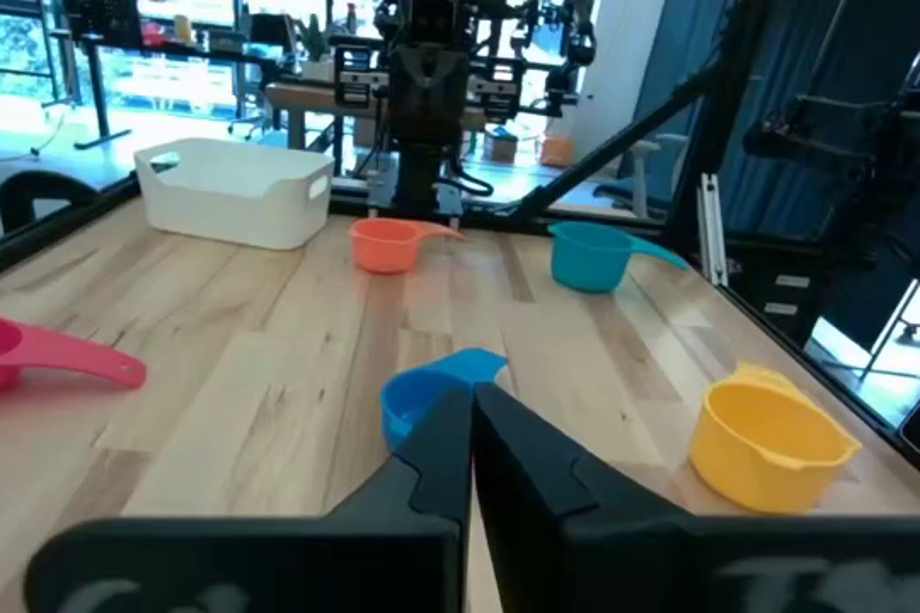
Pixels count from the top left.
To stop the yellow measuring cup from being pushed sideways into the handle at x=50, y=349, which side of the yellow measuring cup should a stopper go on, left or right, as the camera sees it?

Left.

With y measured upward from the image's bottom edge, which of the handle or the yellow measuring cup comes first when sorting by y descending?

The handle.

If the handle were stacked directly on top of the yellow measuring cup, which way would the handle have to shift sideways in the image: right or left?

Right.

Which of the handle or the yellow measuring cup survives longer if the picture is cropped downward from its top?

The yellow measuring cup.

